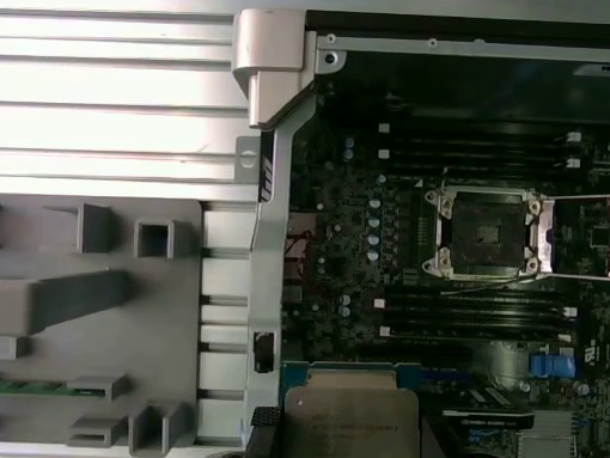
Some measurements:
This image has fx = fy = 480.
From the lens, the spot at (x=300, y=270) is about 36.7 centimeters away.
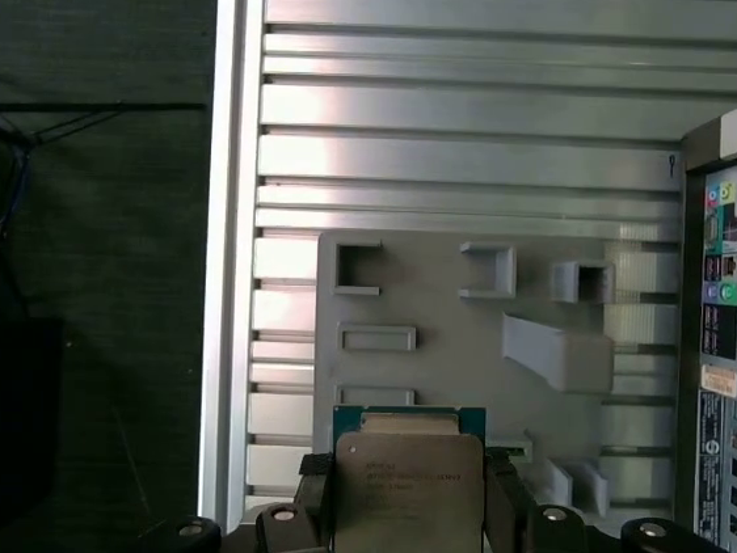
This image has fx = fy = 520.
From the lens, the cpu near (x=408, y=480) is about 15.0 centimeters away.
